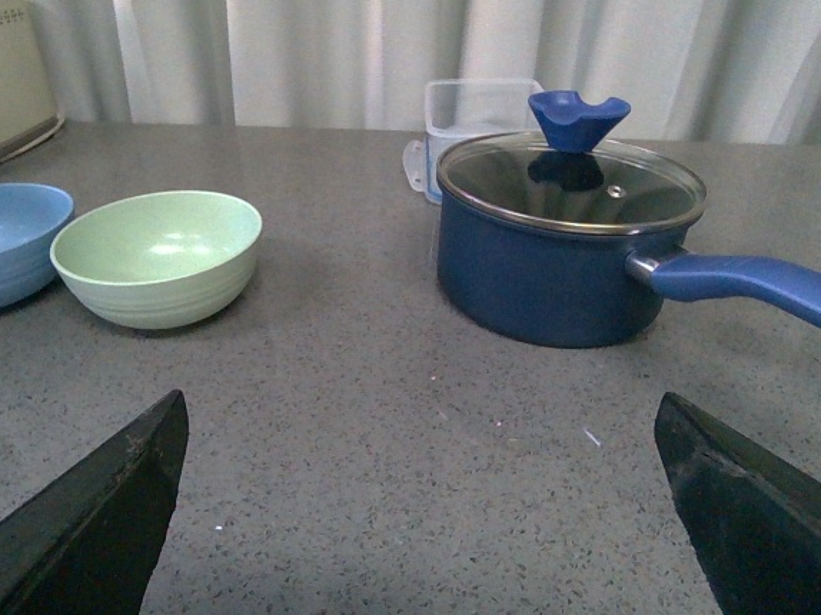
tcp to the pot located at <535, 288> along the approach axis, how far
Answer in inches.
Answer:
8.7
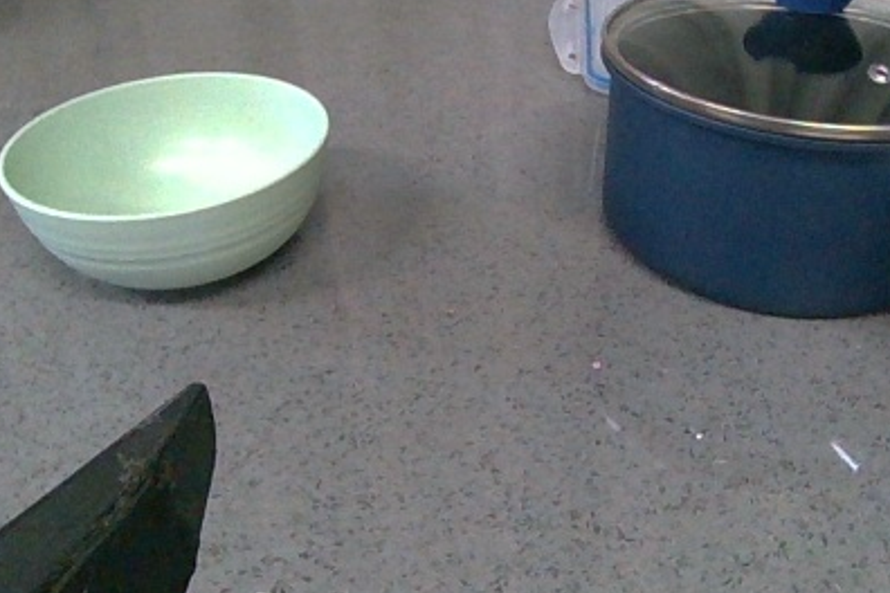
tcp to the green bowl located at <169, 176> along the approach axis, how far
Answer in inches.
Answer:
12.4
